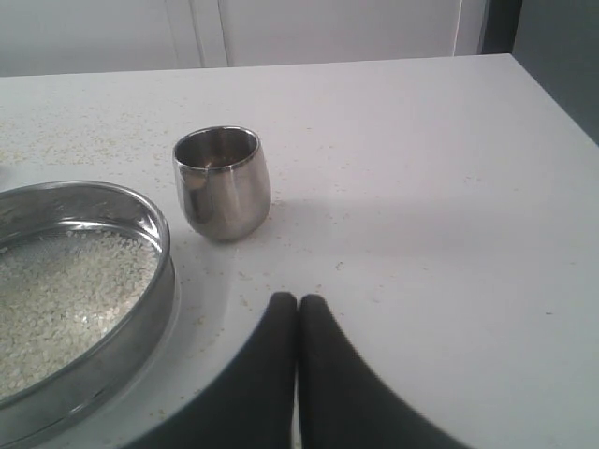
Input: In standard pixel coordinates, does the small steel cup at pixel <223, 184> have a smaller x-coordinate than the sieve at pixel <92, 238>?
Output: No.
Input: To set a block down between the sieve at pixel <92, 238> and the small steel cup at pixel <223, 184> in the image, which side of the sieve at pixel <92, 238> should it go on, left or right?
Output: Right.
